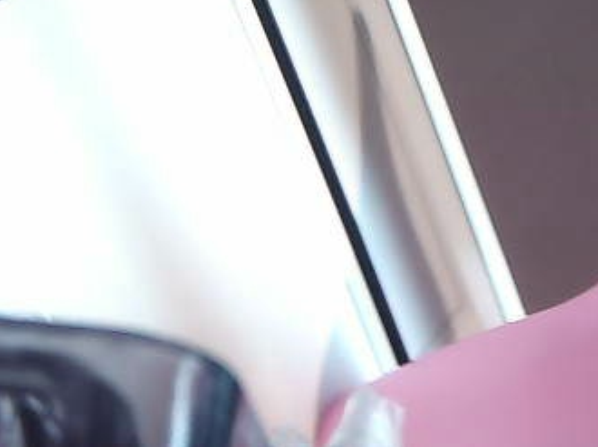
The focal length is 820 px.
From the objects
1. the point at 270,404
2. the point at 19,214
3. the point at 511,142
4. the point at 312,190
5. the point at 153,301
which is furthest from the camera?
the point at 511,142

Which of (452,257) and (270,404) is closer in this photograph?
(270,404)

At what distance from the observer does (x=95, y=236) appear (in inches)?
14.79

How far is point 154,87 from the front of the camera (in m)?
0.414

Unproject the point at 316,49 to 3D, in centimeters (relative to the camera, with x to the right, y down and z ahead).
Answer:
(1.0, -10.9, 51.2)

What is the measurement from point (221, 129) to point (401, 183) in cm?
16.1

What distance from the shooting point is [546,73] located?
0.522 m

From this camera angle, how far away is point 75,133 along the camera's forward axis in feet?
1.234

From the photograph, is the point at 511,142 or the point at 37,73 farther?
the point at 511,142

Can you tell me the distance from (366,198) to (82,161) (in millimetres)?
203

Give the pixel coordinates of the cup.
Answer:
(13,446)

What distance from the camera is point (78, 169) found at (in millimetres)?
375

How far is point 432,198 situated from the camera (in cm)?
58.2

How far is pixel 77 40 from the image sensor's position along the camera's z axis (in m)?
0.384

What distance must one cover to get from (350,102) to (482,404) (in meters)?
0.227

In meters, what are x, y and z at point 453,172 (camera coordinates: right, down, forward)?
(0.115, -0.037, 0.606)

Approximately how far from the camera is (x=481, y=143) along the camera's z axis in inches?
22.73

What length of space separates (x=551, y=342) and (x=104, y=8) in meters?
0.261
